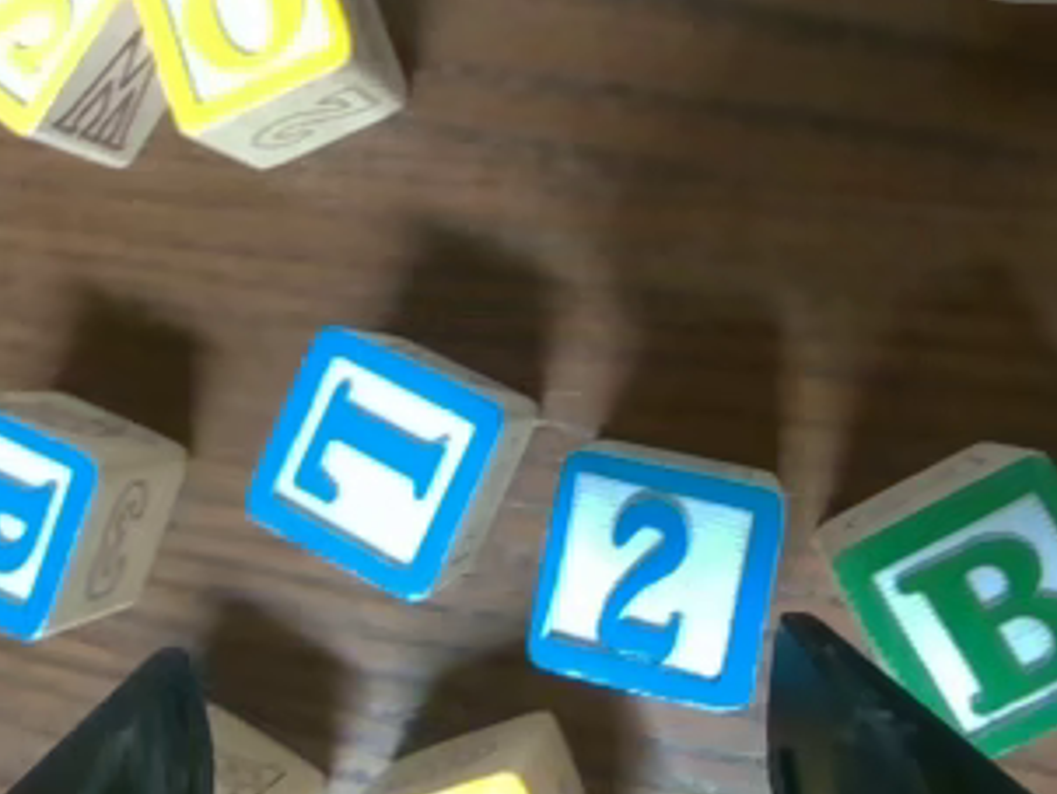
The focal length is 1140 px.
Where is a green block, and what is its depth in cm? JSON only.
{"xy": [985, 589], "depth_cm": 14.1}
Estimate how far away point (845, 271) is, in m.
0.176
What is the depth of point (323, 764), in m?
0.190
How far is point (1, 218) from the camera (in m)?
0.211
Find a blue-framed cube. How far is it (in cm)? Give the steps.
Location: (404, 431)
Edges: (339, 565), (436, 359)
Size in the image = √((436 - 339)² + (565 - 359)²) = 228 px
True size ≈ 3.2 cm
Distance = focal length · true size / size in the image = 1140 · 3.2 / 228 = 16.0 cm
